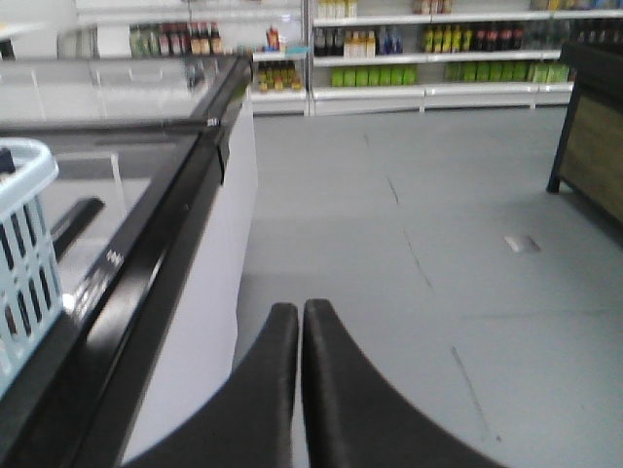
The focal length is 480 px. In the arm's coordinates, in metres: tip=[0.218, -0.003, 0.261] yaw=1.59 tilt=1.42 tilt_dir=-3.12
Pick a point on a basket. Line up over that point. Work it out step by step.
Basket: at (24, 244)
Going straight down, the gripper lands: below the picture
Gap right in the picture: about -0.200 m
Gap up in the picture: about 0.209 m
Picture right, in the arm's axes = (cos(yaw), sin(yaw)) = (cos(1.59), sin(1.59)) = (-0.019, 1.000)
Picture up, in the arm's axes = (-sin(yaw), cos(yaw)) = (-1.000, -0.019)
Move = gap right * picture right + gap up * picture up = -0.200 * (-0.019, 1.000) + 0.209 * (-1.000, -0.019) = (-0.205, -0.204) m
Goal = tip + move = (0.218, -0.003) + (-0.205, -0.204) = (0.013, -0.207) m
Length of the move = sqrt((-0.205)^2 + (-0.204)^2) = 0.289 m
Lined up to begin with (within 0.02 m)? 0.289 >= 0.02, so no
